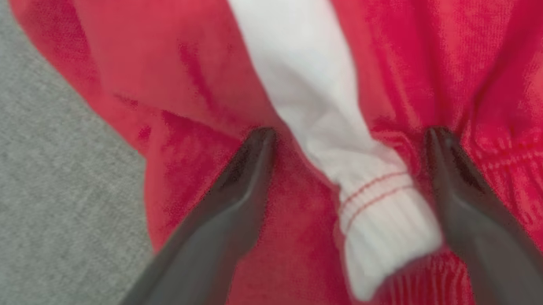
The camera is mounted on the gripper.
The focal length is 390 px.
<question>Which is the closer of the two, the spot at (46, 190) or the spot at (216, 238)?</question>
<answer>the spot at (216, 238)</answer>
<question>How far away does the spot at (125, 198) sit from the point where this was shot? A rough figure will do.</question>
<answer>about 12 cm</answer>
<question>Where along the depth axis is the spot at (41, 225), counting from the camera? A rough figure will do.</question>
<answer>about 12 cm</answer>
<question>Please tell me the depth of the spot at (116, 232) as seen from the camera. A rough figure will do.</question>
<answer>about 12 cm</answer>
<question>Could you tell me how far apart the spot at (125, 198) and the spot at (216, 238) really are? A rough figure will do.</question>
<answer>about 5 cm</answer>
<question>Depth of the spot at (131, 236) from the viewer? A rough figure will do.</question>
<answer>about 11 cm</answer>
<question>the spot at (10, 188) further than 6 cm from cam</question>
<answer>yes</answer>
